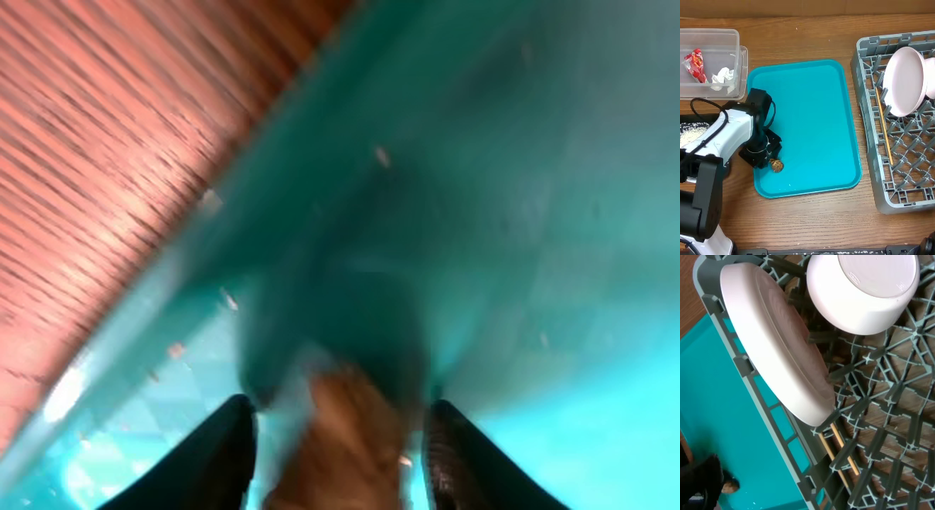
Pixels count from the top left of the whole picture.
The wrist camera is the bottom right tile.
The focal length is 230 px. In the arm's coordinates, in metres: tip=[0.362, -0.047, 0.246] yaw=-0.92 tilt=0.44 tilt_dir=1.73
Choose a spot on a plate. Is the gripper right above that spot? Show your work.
Plate: pixel (776, 354)
Spot straight below the gripper: (898, 370)
Error right in the picture: about -0.067 m
Error up in the picture: about 0.036 m
Picture right, in the arm's axes = (cos(yaw), sin(yaw)) = (cos(-0.92), sin(-0.92)) = (0.606, -0.796)
Picture up, in the arm's axes = (-sin(yaw), cos(yaw)) = (0.796, 0.606)
Move = error right * picture right + error up * picture up = -0.067 * (0.606, -0.796) + 0.036 * (0.796, 0.606) = (-0.012, 0.075) m
New position = tip + move = (0.362, -0.047) + (-0.012, 0.075) = (0.350, 0.028) m
Distance to move = sqrt((-0.012)^2 + 0.075^2) = 0.076 m
Lined up (within 0.02 m)? 0.076 >= 0.02, so no
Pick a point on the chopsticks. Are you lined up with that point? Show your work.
Chopsticks: pixel (837, 435)
Spot straight below the gripper: (898, 370)
Error right in the picture: about -0.081 m
Error up in the picture: about -0.104 m
Picture right, in the arm's axes = (cos(yaw), sin(yaw)) = (cos(-0.92), sin(-0.92)) = (0.606, -0.796)
Picture up, in the arm's axes = (-sin(yaw), cos(yaw)) = (0.796, 0.606)
Move = error right * picture right + error up * picture up = -0.081 * (0.606, -0.796) + (-0.104) * (0.796, 0.606) = (-0.132, 0.001) m
New position = tip + move = (0.362, -0.047) + (-0.132, 0.001) = (0.230, -0.046) m
Distance to move = sqrt((-0.132)^2 + 0.001^2) = 0.132 m
Lined up (within 0.02 m)? 0.132 >= 0.02, so no
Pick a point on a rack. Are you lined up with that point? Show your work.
Rack: pixel (839, 481)
Spot straight below the gripper: (898, 370)
Error right in the picture: about -0.080 m
Error up in the picture: about -0.194 m
Picture right, in the arm's axes = (cos(yaw), sin(yaw)) = (cos(-0.92), sin(-0.92)) = (0.606, -0.796)
Picture up, in the arm's axes = (-sin(yaw), cos(yaw)) = (0.796, 0.606)
Move = error right * picture right + error up * picture up = -0.080 * (0.606, -0.796) + (-0.194) * (0.796, 0.606) = (-0.203, -0.054) m
New position = tip + move = (0.362, -0.047) + (-0.203, -0.054) = (0.159, -0.101) m
Distance to move = sqrt((-0.203)^2 + (-0.054)^2) = 0.210 m
Lined up (within 0.02 m)? 0.210 >= 0.02, so no
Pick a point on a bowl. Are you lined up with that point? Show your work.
Bowl: pixel (864, 290)
Spot straight below the gripper: (898, 370)
Error right in the picture: about -0.023 m
Error up in the picture: about 0.088 m
Picture right, in the arm's axes = (cos(yaw), sin(yaw)) = (cos(-0.92), sin(-0.92)) = (0.606, -0.796)
Picture up, in the arm's axes = (-sin(yaw), cos(yaw)) = (0.796, 0.606)
Move = error right * picture right + error up * picture up = -0.023 * (0.606, -0.796) + 0.088 * (0.796, 0.606) = (0.056, 0.072) m
New position = tip + move = (0.362, -0.047) + (0.056, 0.072) = (0.418, 0.025) m
Distance to move = sqrt(0.056^2 + 0.072^2) = 0.091 m
Lined up (within 0.02 m)? 0.091 >= 0.02, so no
